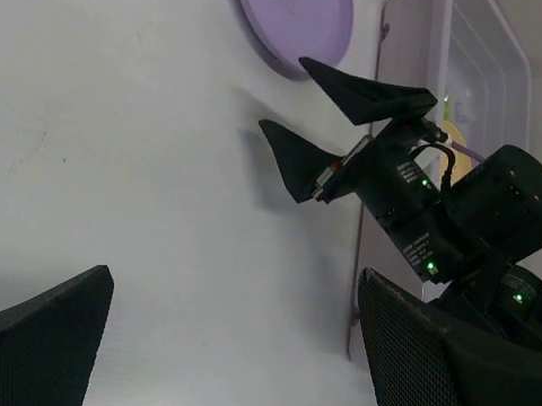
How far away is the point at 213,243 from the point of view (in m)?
0.421

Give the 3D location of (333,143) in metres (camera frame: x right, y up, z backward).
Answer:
(0.079, 0.075, -0.572)

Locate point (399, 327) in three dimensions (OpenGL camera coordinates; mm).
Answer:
(30, -30, -106)

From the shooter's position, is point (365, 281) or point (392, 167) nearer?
point (365, 281)

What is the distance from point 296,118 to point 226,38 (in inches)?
4.86

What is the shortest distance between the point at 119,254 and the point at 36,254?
6.4 cm

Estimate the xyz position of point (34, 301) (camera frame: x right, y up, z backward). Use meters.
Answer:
(-0.058, -0.024, -0.105)

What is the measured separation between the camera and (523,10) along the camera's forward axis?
2.401 feet

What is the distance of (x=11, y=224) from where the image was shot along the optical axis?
291 mm

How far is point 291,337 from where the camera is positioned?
0.500 m

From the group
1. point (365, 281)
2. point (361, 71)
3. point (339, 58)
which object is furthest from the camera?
point (361, 71)

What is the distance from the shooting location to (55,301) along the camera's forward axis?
4.11 inches

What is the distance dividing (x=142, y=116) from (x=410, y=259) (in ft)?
0.832

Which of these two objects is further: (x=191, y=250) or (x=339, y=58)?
(x=339, y=58)

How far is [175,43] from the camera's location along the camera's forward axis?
39.8 centimetres

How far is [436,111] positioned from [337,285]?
0.242 m

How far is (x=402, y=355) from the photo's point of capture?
104mm

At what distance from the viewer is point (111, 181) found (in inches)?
13.62

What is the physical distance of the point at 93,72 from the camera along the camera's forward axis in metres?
0.339

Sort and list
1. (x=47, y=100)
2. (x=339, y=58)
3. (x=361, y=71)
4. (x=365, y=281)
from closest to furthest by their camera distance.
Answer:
1. (x=365, y=281)
2. (x=47, y=100)
3. (x=339, y=58)
4. (x=361, y=71)

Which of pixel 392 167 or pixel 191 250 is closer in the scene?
pixel 392 167

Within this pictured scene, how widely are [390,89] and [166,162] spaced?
19.9cm

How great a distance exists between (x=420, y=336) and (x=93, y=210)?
0.294m
